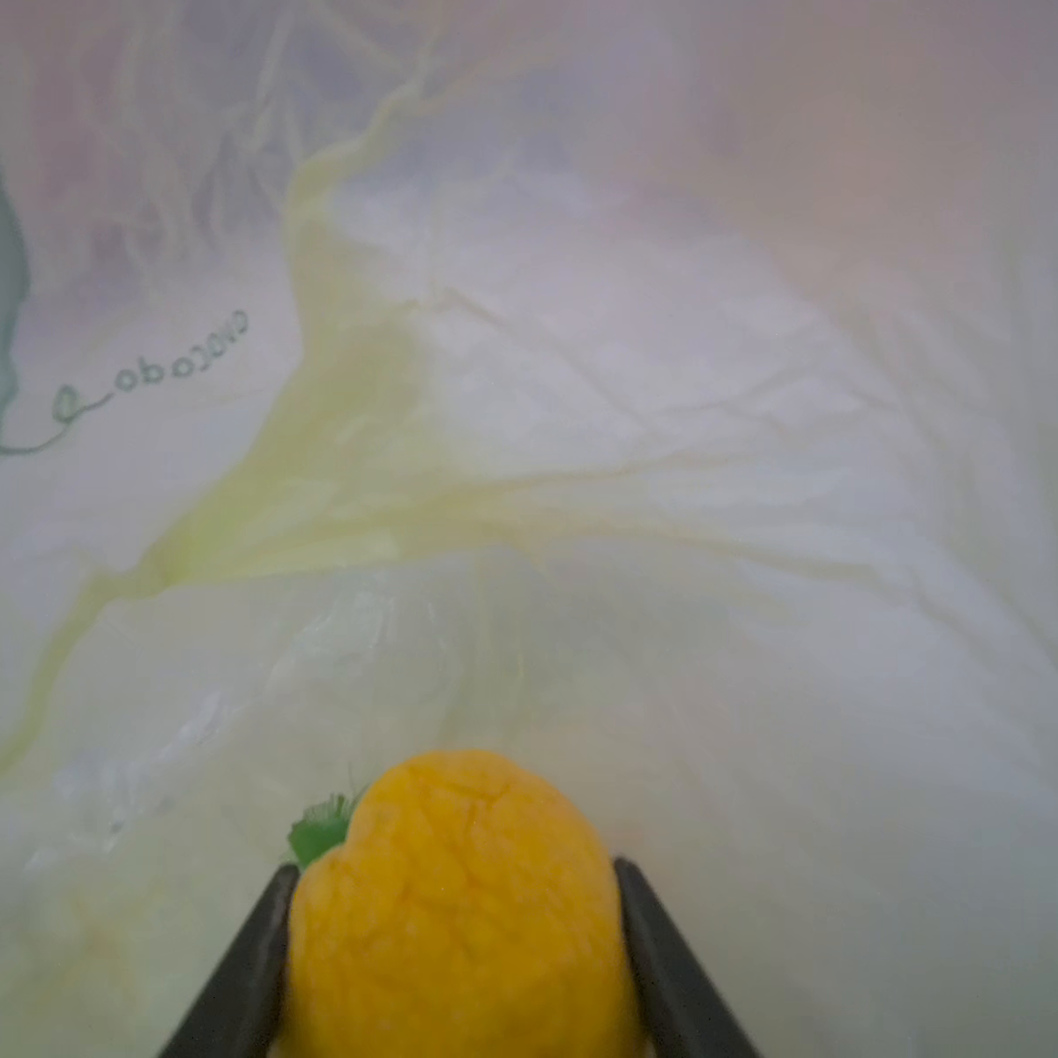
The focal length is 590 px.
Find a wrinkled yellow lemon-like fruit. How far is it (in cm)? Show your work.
Pixel: (453, 949)
Endpoints: (292, 904), (619, 904)
Size in the image = 619 - 292 = 327 px
Physical size ~ 4.5 cm
Depth = focal length * physical size / size in the image = 590 * 4.5 / 327 = 8.1 cm
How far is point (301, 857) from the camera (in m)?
0.131
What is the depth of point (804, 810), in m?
0.134
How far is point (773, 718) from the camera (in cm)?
14.9
